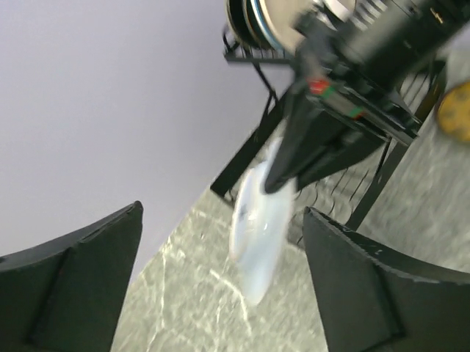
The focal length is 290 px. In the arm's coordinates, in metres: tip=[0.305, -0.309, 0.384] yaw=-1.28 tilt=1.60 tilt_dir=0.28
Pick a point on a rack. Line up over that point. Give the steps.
Rack: at (345, 194)
Going straight down, the gripper lands at: (359, 346)
Error right in the image ≈ 0.039 m (measured in the arm's xy plane; from this camera angle, the point appears left of the landing spot)
Error up in the image ≈ 0.229 m
Image right, in the arm's axes = (cos(yaw), sin(yaw)) = (cos(-1.28), sin(-1.28)) = (0.287, -0.958)
Image up, in the arm's axes = (-sin(yaw), cos(yaw)) = (0.958, 0.287)
Move = error right × image right + error up × image up = 0.039 × (0.287, -0.958) + 0.229 × (0.958, 0.287) = (0.231, 0.028) m
New position = tip + move = (0.305, -0.309) + (0.231, 0.028) = (0.536, -0.281) m
Distance to move = √(0.231² + 0.028²) = 0.233 m
Lined up before the move (within 0.02 m)? 0.233 ≥ 0.02, so no
